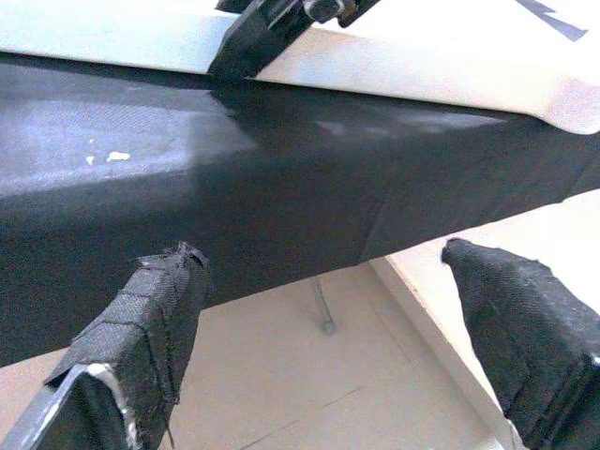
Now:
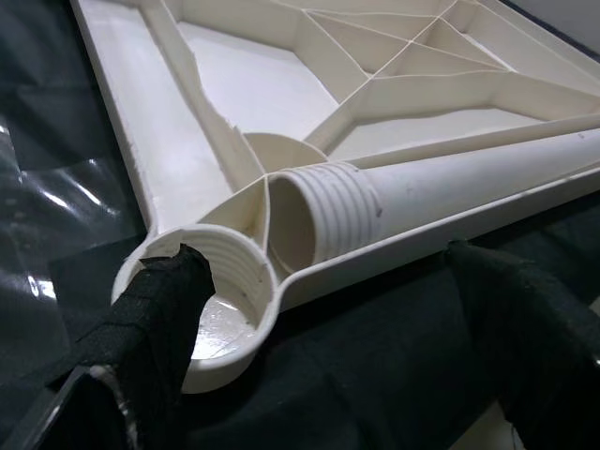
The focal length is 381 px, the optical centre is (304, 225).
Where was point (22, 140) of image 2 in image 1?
out of view
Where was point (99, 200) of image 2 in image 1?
out of view
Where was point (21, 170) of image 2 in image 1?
out of view
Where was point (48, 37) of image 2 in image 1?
out of view
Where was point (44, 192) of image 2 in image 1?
out of view
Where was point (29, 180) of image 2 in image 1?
out of view
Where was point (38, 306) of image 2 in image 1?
out of view
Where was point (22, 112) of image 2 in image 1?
out of view
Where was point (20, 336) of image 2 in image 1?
out of view
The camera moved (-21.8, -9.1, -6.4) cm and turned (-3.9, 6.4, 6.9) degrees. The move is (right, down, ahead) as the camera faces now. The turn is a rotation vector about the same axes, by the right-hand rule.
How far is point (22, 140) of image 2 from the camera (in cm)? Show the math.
In image 1: out of view, so can't triangulate
Estimated depth ~ 18.7 cm
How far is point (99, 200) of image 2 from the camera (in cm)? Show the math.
In image 1: out of view, so can't triangulate
Estimated depth ~ 17.4 cm
